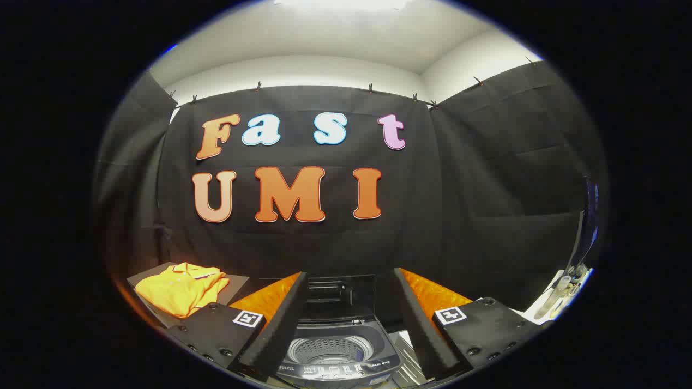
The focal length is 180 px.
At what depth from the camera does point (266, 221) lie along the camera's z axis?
33.15 inches

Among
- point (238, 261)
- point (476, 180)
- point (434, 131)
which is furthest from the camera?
point (434, 131)

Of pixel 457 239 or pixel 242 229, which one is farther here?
pixel 457 239

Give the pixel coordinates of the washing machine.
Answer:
(337, 356)

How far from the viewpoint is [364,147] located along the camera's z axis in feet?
3.295

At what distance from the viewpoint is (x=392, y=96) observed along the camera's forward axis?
1109 millimetres

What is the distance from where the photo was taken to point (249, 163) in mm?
854

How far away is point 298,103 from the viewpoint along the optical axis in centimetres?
95.5

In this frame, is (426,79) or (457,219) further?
(426,79)

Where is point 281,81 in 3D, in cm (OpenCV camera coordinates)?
(-49.4, -97.7, 98.6)

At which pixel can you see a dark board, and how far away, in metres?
(238,283), 0.410 metres

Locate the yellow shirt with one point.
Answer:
(182, 287)

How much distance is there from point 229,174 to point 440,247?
1452 mm

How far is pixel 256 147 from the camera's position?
875 mm

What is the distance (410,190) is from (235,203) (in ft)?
3.382

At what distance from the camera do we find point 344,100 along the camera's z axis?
1.018m

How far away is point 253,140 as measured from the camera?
0.876 metres

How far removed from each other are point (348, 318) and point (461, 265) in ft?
2.791

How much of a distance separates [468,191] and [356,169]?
742 mm

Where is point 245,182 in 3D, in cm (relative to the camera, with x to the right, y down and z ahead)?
(-54.6, -7.5, 83.6)
